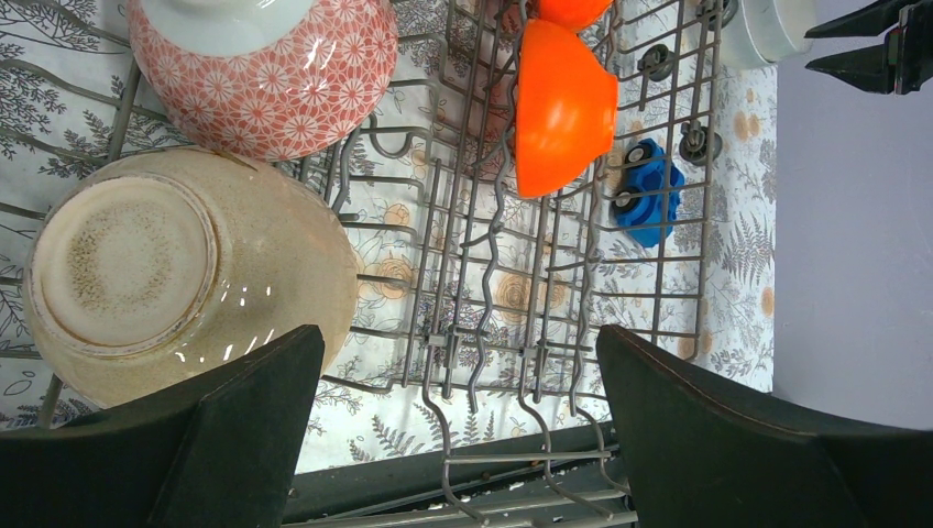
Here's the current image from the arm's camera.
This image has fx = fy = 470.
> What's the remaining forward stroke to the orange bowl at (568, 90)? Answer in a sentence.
The approach-axis offset between the TCP and the orange bowl at (568, 90) is 6.6 inches.
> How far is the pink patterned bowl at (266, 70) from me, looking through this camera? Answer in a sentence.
Along the camera's viewing axis, the pink patterned bowl at (266, 70) is 7.0 inches out.
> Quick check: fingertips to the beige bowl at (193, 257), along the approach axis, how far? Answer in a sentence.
In the gripper's forward direction, the gap from the tips to the beige bowl at (193, 257) measures 0.7 inches.
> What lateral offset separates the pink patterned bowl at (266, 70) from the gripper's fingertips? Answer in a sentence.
The left-right offset of the pink patterned bowl at (266, 70) with respect to the end effector is 2.9 inches left.
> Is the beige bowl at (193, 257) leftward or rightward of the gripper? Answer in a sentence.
To reach the beige bowl at (193, 257), the hand has to go left.
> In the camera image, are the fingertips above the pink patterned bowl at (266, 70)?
No.
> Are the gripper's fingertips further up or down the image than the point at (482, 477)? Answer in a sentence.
The gripper's fingertips are further up in the image.
